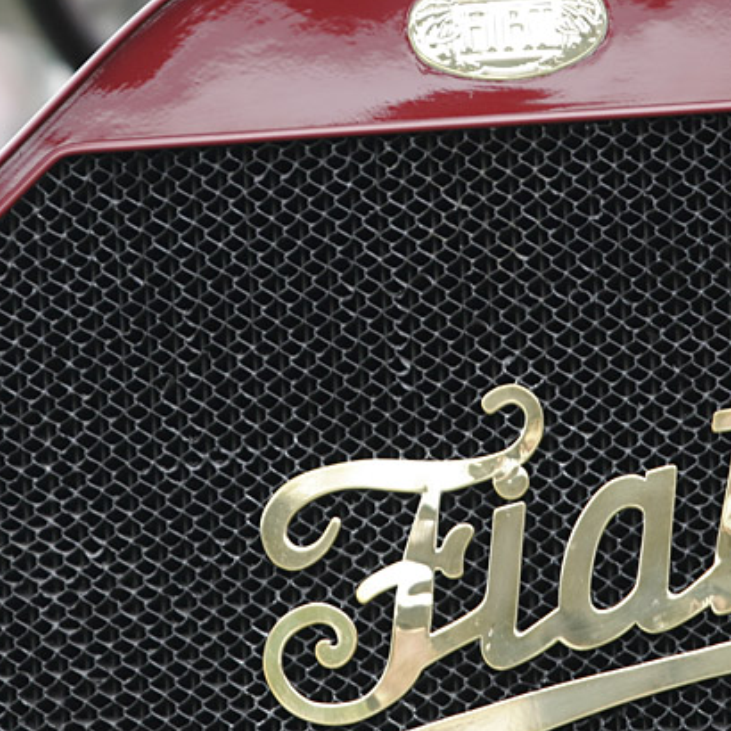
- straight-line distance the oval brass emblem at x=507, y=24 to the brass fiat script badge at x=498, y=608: 26 centimetres.
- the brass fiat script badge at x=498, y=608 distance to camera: 128 centimetres.
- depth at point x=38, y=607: 131 centimetres.
